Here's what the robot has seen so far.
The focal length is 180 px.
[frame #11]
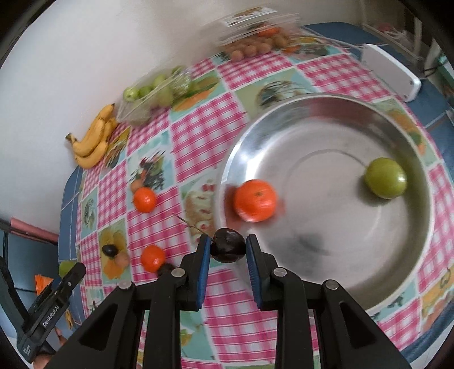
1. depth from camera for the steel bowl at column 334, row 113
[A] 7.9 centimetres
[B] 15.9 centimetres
[B] 15.9 centimetres
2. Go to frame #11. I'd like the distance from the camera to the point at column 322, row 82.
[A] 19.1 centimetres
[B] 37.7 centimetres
[A] 19.1 centimetres
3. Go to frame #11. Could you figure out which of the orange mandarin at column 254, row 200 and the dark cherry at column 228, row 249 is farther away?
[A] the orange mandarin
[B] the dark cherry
[A] the orange mandarin
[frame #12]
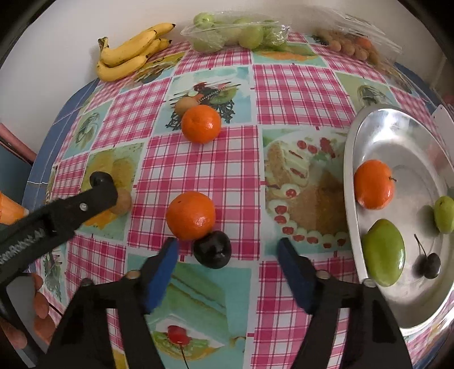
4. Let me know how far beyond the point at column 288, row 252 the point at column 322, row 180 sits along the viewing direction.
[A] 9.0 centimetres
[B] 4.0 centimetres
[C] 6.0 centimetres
[B] 4.0 centimetres
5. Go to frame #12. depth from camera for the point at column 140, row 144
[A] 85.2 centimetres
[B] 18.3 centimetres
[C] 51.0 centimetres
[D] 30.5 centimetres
[B] 18.3 centimetres
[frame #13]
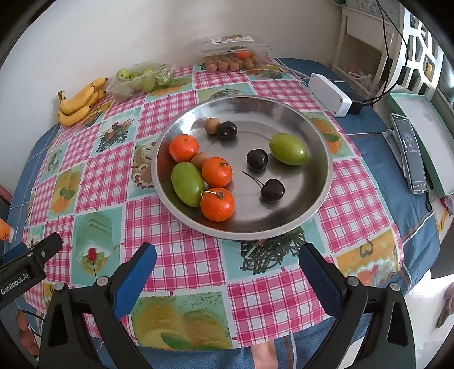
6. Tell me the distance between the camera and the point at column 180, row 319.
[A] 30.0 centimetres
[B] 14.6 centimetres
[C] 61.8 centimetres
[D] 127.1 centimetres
[B] 14.6 centimetres
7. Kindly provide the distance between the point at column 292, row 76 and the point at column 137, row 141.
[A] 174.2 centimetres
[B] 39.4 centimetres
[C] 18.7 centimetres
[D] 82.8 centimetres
[B] 39.4 centimetres
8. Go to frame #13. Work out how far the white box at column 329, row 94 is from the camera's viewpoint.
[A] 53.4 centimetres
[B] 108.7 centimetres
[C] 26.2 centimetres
[C] 26.2 centimetres
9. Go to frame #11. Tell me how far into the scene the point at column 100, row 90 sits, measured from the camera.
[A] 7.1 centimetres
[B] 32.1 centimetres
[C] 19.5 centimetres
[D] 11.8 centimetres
[B] 32.1 centimetres
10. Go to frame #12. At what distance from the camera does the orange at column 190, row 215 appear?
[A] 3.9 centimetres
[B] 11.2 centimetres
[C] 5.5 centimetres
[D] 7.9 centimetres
[B] 11.2 centimetres
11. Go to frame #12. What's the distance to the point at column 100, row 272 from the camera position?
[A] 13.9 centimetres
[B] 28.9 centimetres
[A] 13.9 centimetres
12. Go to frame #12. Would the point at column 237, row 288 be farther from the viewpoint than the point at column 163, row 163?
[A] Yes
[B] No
[B] No
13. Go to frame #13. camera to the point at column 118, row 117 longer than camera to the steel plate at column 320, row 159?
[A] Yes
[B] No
[A] Yes
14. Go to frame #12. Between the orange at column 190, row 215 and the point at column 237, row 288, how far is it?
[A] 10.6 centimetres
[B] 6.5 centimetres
[B] 6.5 centimetres
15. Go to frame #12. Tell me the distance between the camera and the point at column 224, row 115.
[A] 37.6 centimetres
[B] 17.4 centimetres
[B] 17.4 centimetres
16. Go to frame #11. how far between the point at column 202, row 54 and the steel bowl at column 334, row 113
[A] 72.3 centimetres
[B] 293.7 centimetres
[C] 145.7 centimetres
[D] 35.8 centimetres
[D] 35.8 centimetres
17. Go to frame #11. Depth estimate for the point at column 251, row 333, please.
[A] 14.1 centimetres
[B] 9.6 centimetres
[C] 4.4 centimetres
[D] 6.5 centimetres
[A] 14.1 centimetres
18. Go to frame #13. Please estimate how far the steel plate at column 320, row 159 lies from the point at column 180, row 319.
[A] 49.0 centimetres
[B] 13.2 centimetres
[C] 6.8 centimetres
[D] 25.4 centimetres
[D] 25.4 centimetres
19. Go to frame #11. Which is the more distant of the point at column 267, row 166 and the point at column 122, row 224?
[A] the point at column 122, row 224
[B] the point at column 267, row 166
[A] the point at column 122, row 224
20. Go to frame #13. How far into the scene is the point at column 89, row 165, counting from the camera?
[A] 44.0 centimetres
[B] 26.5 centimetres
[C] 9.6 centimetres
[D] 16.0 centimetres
[B] 26.5 centimetres
